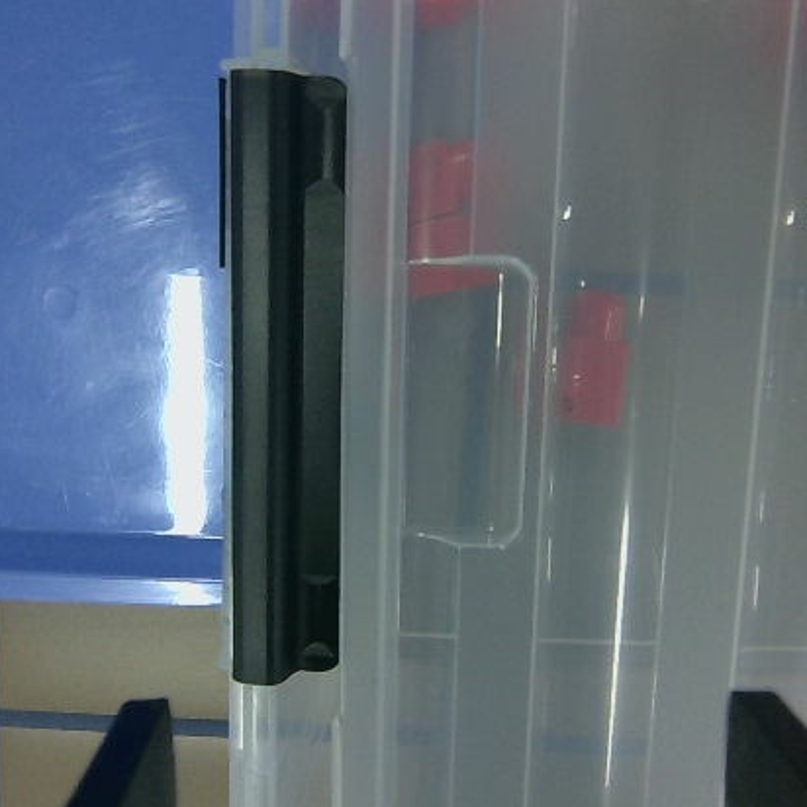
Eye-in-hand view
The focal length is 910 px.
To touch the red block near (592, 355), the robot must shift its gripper 8.5 cm to the right, 4.4 cm up and 26.0 cm forward.
